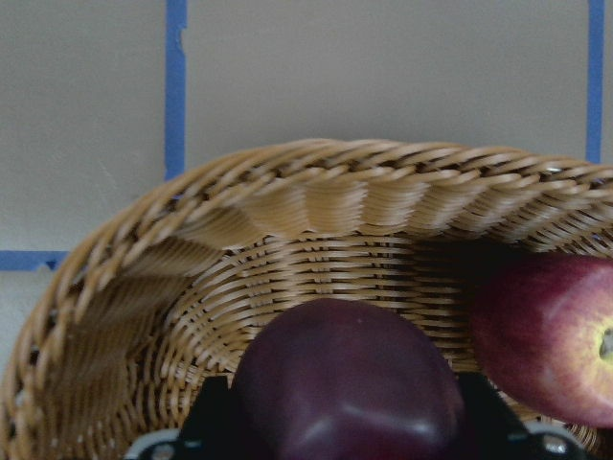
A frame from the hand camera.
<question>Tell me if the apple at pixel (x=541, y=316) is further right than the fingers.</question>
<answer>yes</answer>
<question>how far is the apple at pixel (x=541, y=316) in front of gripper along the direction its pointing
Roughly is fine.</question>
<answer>Looks like 24 mm.</answer>
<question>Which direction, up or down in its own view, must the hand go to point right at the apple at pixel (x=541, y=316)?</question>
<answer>Move up in the image.</answer>
